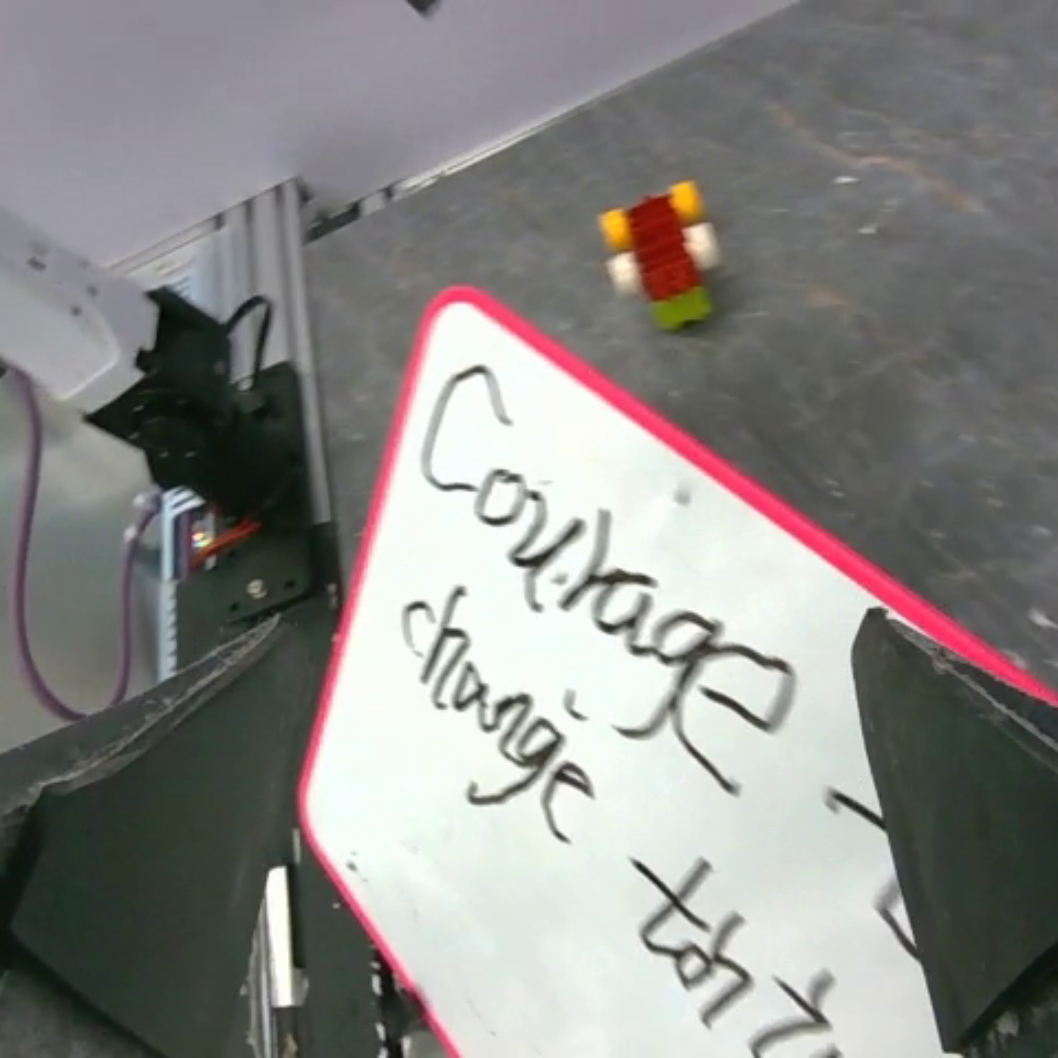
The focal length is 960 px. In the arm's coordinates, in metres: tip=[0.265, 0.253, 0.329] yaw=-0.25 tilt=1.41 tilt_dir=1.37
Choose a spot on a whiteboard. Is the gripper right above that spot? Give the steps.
Whiteboard: pixel (587, 794)
Where the gripper would land: (751, 846)
Offset right in the picture ≈ -0.060 m
Offset up in the picture ≈ 0.027 m
Picture right, in the arm's axes = (cos(yaw), sin(yaw)) = (cos(-0.25), sin(-0.25)) = (0.969, -0.247)
Picture up, in the arm's axes = (-sin(yaw), cos(yaw)) = (0.247, 0.969)
Move = offset right × picture right + offset up × picture up = -0.060 × (0.969, -0.247) + 0.027 × (0.247, 0.969) = (-0.051, 0.041) m
Target = tip + move = (0.265, 0.253) + (-0.051, 0.041) = (0.214, 0.294) m
Distance to move = √((-0.051)² + 0.041²) = 0.065 m
Lined up (within 0.02 m)? 0.065 ≥ 0.02, so no
